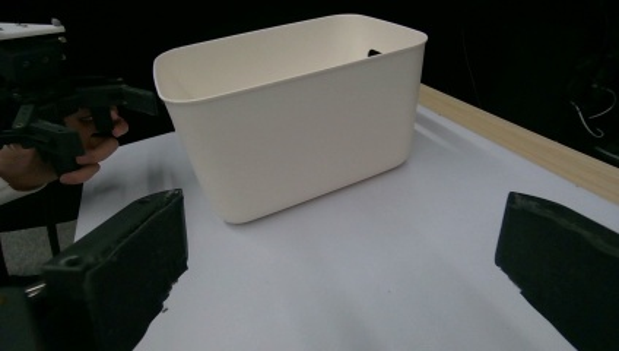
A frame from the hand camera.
Pixel (348, 21) sits 44 cm from the camera.
Relative to the camera, pixel (483, 179) sits at a depth of 35 cm.
In this image, the depth of pixel (307, 190) is roughly 33 cm.
The real-world distance between pixel (253, 168) and pixel (307, 190) is approximately 7 cm.
Pixel (253, 168) sits 29 cm from the camera.
